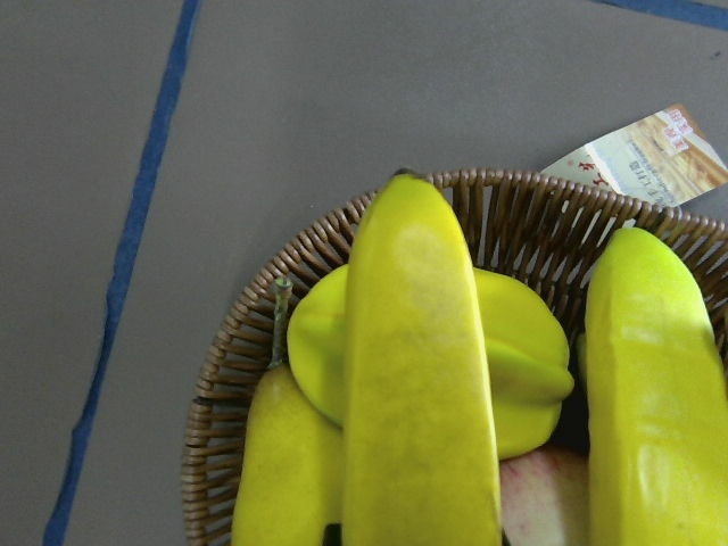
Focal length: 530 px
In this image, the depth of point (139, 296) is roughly 24.9 cm.
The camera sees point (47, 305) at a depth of 25.1 cm.
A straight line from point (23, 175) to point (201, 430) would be 15.8 cm long.
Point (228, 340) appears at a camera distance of 20.2 cm.
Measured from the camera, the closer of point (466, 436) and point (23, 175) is point (466, 436).
